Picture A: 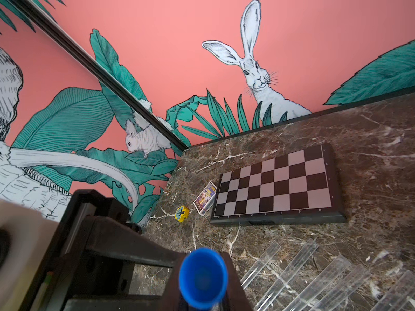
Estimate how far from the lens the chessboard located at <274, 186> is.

14.9 inches

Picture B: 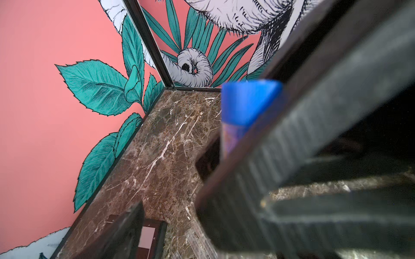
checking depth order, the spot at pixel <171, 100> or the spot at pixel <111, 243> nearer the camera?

the spot at pixel <111, 243>

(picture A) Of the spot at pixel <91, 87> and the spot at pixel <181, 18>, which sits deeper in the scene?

the spot at pixel <91, 87>

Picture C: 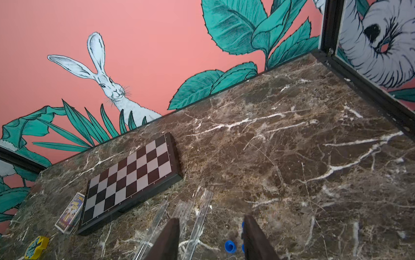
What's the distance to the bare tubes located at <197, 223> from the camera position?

12.8 inches

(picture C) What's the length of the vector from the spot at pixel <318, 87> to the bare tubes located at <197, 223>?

16.0 inches

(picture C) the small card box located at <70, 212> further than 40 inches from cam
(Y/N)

N

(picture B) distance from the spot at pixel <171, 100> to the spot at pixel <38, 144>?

15.3 inches

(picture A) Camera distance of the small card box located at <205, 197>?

20.9 inches

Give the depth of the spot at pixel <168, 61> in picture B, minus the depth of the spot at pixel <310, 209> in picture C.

14.8 inches

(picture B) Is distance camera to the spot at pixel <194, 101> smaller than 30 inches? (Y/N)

Y

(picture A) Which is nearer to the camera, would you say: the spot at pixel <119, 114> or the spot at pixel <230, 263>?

the spot at pixel <230, 263>

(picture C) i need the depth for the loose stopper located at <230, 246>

10.7 inches

